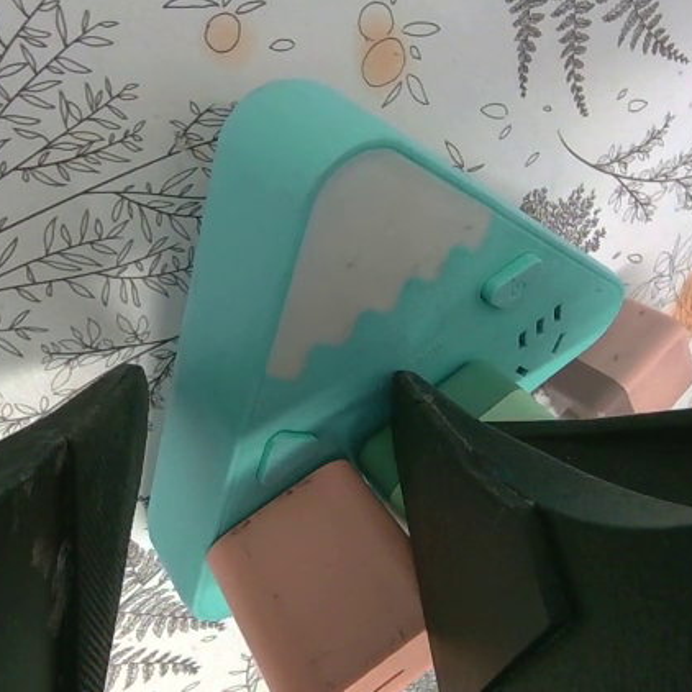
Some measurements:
<question>Which way is the pink block @ column 315, row 573, left or right of the gripper jaws?</question>
<answer>Right.</answer>
